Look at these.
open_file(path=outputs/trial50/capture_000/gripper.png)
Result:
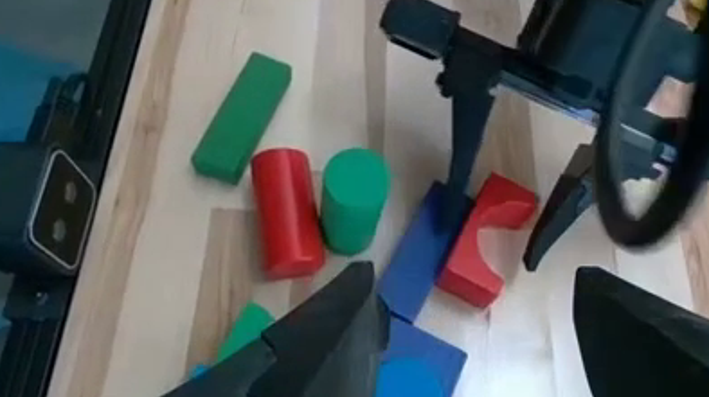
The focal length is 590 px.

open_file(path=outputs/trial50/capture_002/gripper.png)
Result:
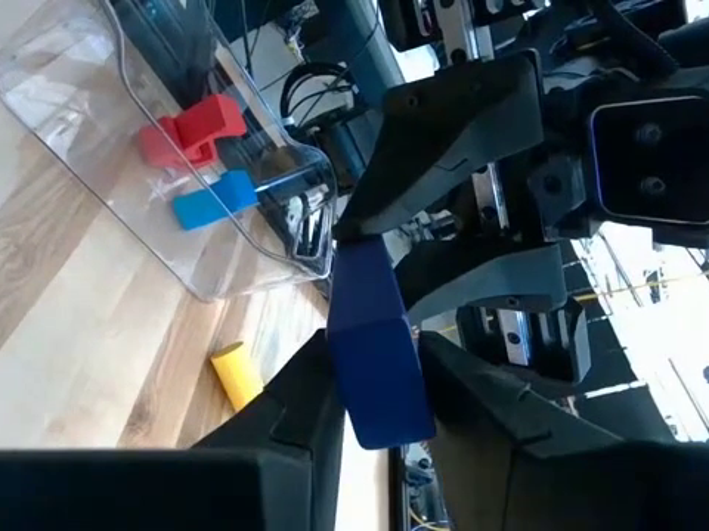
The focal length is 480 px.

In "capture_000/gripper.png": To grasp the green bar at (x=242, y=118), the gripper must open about 2.7 centimeters.
